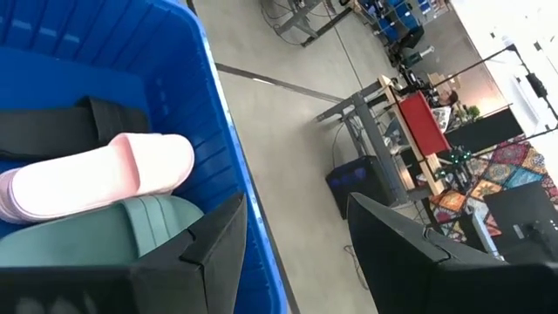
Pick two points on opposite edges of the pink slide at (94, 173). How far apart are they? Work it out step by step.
True size: about 7.8 cm
Edges: (89, 151), (102, 206)
Size in the image = sqrt((102 - 89)^2 + (206 - 151)^2) = 57 px
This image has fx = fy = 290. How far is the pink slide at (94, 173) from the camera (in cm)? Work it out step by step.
Depth = focal length * true size / size in the image = 290 * 7.8 / 57 = 39.7 cm
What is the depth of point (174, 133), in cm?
54.5
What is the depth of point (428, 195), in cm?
268.5
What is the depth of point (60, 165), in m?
0.351
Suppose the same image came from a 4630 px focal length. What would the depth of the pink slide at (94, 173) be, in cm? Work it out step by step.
Depth = focal length * true size / size in the image = 4630 * 7.8 / 57 = 633.6 cm
